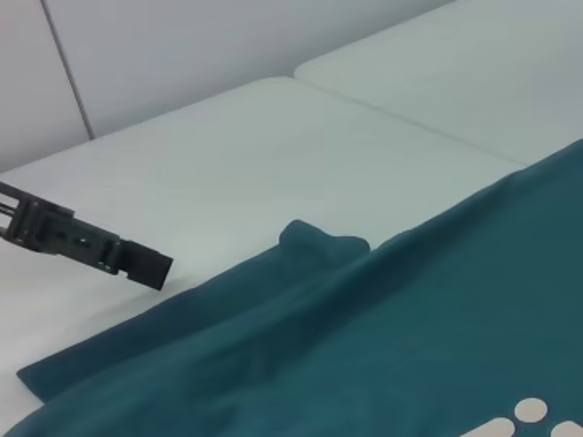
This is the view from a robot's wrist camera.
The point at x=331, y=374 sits 18.4 inches from the camera.
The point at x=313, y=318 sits 20.2 inches from the camera.
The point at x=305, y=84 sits 34.5 inches from the camera.
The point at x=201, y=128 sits 32.7 inches from the camera.
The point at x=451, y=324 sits 19.0 inches from the camera.
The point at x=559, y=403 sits 16.1 inches from the camera.
